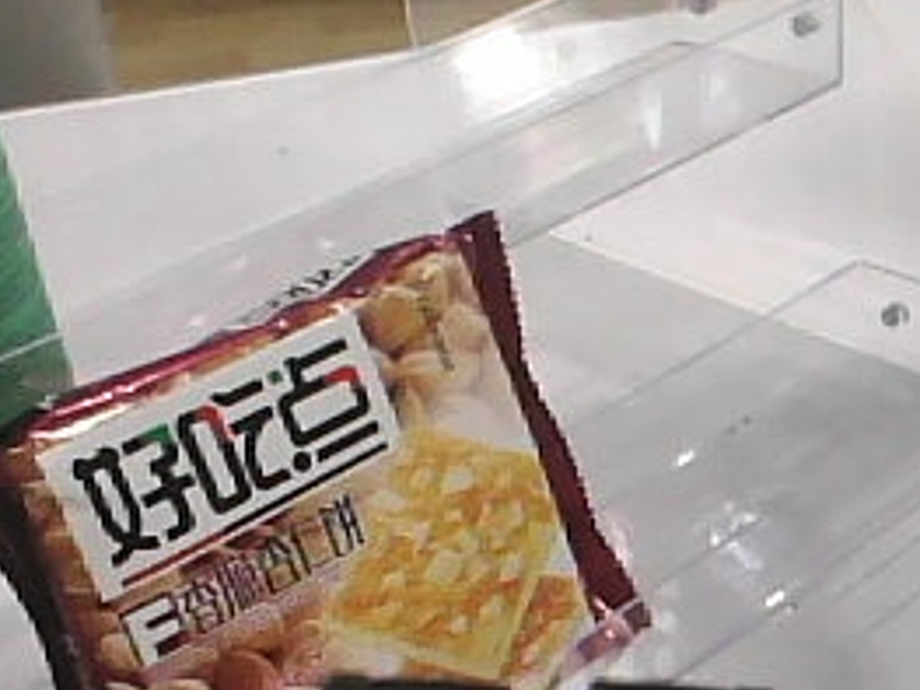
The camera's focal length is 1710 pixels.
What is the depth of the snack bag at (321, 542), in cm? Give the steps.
Physical size: about 13.5 cm
Opposite edges: (54, 667), (558, 432)
Apparent size = sqrt((558 - 54)^2 + (667 - 432)^2) = 556 px
Distance from the camera = focal length * physical size / apparent size = 1710 * 13.5 / 556 = 41.5 cm
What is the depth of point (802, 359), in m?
0.595
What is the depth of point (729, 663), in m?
0.461
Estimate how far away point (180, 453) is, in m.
0.368
